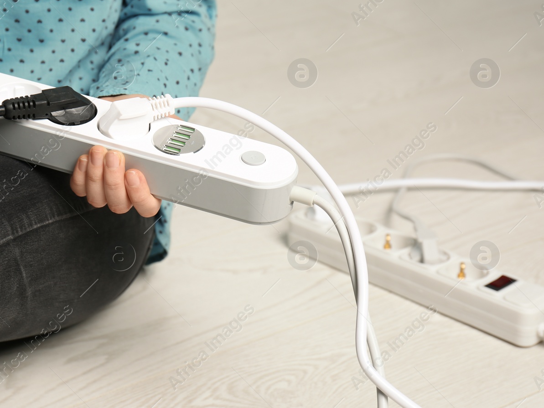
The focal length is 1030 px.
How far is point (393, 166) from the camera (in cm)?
134.2
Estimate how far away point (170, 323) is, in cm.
103.7
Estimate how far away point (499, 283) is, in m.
1.03
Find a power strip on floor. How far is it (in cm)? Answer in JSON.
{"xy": [436, 280], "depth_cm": 104.6}
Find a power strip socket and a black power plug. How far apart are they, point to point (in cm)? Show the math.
Power strip socket: at (167, 175), depth ≈ 79.4 cm
Black power plug: at (53, 107), depth ≈ 81.2 cm
Offset in the image plane ≈ 10.6 cm
Depth offset = 81.2 - 79.4 = 1.8 cm
Distance = sqrt(offset in the image plane^2 + depth offset^2) = sqrt(10.6^2 + 1.8^2) = 10.8 cm
